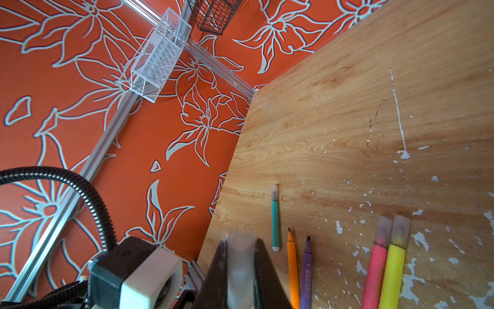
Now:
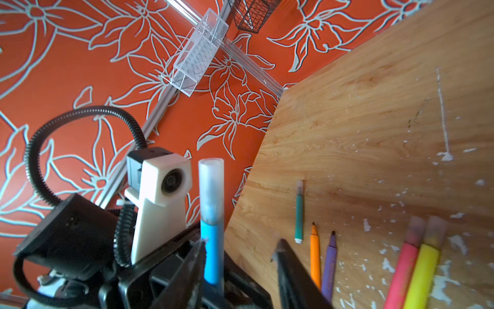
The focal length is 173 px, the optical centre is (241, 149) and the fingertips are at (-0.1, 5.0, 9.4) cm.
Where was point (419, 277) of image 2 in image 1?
[390, 278]
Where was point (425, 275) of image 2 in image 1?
[395, 275]
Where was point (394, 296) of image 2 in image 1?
[369, 298]
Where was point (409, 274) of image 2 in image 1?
[381, 275]
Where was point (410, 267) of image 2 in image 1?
[381, 268]
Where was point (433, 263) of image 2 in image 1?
[400, 263]
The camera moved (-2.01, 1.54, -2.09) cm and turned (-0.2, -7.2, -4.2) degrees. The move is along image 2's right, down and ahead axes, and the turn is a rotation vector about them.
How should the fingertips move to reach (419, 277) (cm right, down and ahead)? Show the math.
Match in image 1: (390, 278)
Lens distortion: small
Without the rotation = (390, 278) rotated by (0.2, 7.2, 4.2) degrees = (420, 306)
Parallax in y = 306 - 277 = 29 px
Pixels from centre = 306 - 149 = 157 px
Depth = (focal length * move down - pixels from centre * move ahead) / parallax = (173 * 1.54 - 157 * (-2.09)) / 29 = (266.42 - (-328.13)) / 29 = 594.55 / 29 = 20.5 cm
Right of the camera ~ 21.1 cm
Down from the camera ~ 14.2 cm
From the fingertips = (right, down, depth) - fingertips = (21.1, 14.2, 20.5) - (-0.1, 5.0, 9.4) = (21.2, 9.2, 11.1) cm
Between the fingers? no
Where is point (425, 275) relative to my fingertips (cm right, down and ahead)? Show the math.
Match in image 1: (395, 275)
Lens distortion: small
Without the rotation = (395, 275) rotated by (0.2, 7.2, 4.2) degrees = (427, 304)
Parallax in y = 304 - 275 = 29 px
Pixels from centre = 304 - 149 = 155 px
Depth = (focal length * move down - pixels from centre * move ahead) / parallax = (173 * 1.54 - 155 * (-2.09)) / 29 = (266.42 - (-323.95)) / 29 = 590.37 / 29 = 20.4 cm
Right of the camera ~ 21.8 cm
Down from the camera ~ 13.9 cm
From the fingertips = (right, down, depth) - fingertips = (21.8, 13.9, 20.4) - (-0.1, 5.0, 9.4) = (21.9, 8.9, 11.0) cm
Between the fingers? no
